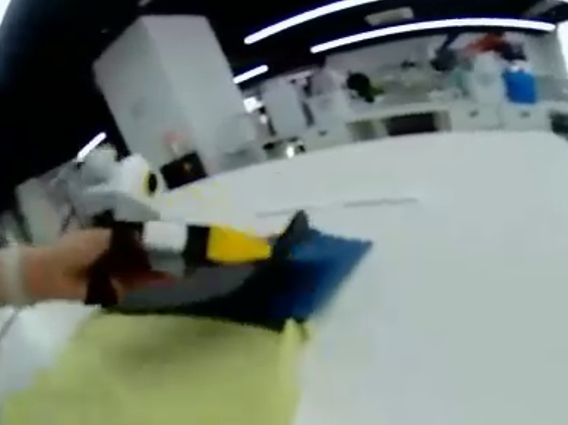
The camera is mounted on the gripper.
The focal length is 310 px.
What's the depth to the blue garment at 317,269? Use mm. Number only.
306

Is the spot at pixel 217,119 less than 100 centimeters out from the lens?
no

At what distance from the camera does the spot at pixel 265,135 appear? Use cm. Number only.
281.0

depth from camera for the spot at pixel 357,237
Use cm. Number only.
36.7

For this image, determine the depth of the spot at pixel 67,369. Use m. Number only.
0.263

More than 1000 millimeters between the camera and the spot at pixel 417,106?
yes

